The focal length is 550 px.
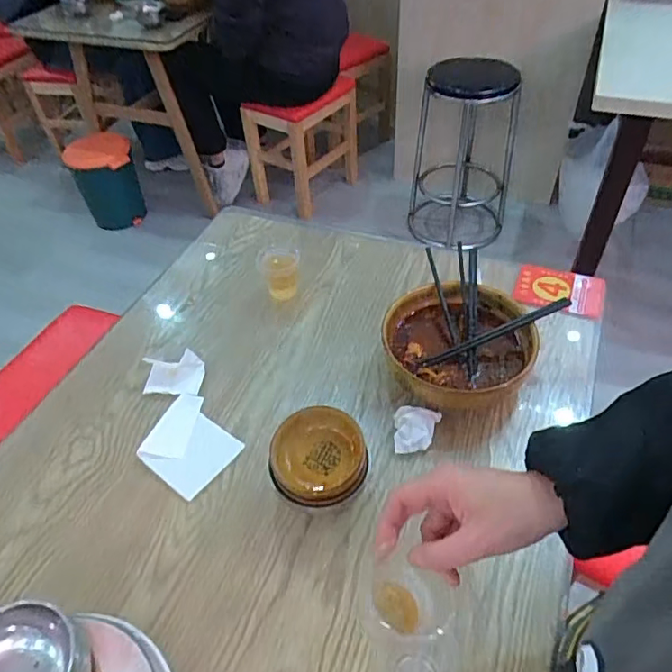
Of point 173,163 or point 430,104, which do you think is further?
point 173,163

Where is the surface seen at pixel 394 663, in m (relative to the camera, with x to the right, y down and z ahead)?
(0.054, 0.304, 0.506)

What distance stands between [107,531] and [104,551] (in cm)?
2.3

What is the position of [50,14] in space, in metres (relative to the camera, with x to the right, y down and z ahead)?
(-1.029, -1.160, 1.969)

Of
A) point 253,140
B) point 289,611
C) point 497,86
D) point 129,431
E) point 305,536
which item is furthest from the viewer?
point 253,140

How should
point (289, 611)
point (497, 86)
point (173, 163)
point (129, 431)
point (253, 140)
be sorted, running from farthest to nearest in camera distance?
point (173, 163)
point (253, 140)
point (497, 86)
point (129, 431)
point (289, 611)

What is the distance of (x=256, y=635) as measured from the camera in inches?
21.33

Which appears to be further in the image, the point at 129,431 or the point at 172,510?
the point at 129,431

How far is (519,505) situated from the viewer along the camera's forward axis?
365 mm

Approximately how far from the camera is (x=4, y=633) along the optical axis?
17.55 inches

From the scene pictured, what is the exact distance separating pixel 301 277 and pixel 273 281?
51 mm

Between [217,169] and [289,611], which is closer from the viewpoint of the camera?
[289,611]

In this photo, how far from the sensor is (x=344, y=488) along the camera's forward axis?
1.896 ft

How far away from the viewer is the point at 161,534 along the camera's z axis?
61.9 cm

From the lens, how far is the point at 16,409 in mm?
1124

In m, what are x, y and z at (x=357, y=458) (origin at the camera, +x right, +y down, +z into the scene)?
(0.024, 0.138, 0.613)

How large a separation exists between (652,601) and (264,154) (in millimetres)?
2179

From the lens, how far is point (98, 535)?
62.3 cm

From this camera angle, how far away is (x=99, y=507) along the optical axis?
649 mm

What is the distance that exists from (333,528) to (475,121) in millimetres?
1686

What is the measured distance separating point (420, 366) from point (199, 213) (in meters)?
1.863

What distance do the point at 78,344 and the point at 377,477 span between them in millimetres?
876

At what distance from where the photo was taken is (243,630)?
54.6 centimetres
